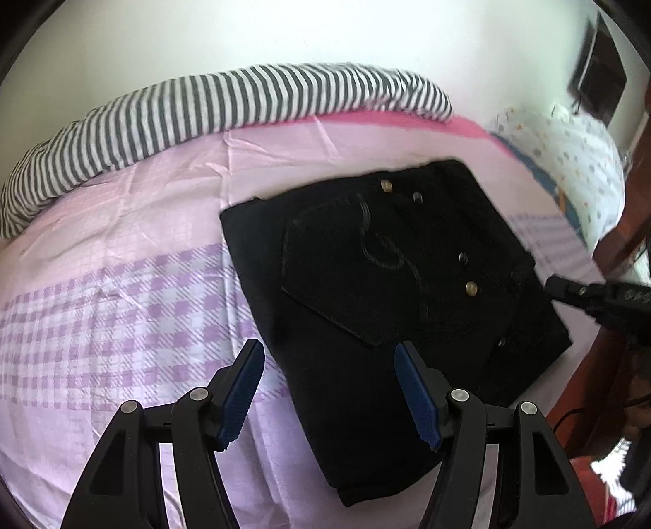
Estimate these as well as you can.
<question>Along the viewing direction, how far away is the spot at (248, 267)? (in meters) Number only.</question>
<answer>0.17</answer>
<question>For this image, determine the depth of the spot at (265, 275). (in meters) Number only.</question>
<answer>0.16</answer>
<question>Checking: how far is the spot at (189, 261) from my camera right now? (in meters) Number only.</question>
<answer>0.20</answer>
